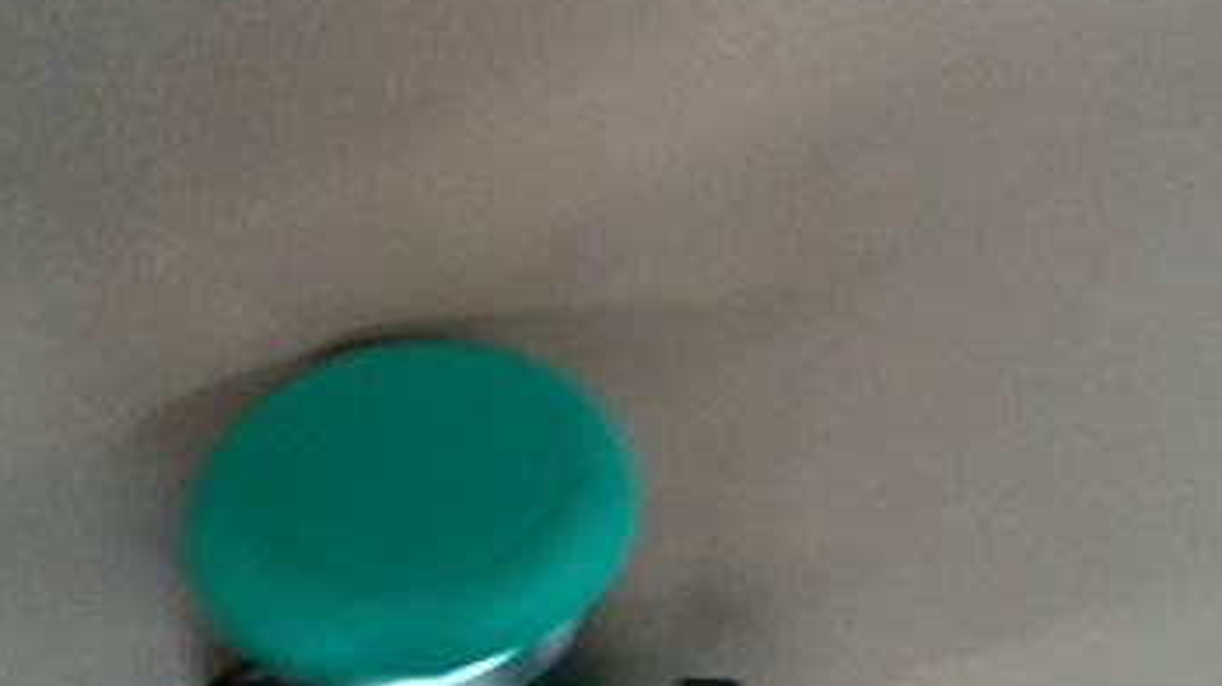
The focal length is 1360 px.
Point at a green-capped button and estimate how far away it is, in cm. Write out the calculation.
Pixel: (414, 509)
Edge pixels: (191, 580), (619, 437)
Apparent size = √((619 − 191)² + (580 − 437)²) = 451 px
Real size ≈ 3.8 cm
Depth = focal length × real size ÷ apparent size = 1360 × 3.8 ÷ 451 = 11.5 cm
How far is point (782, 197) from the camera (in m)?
0.132
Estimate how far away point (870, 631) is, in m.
0.163
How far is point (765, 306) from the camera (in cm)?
13.8
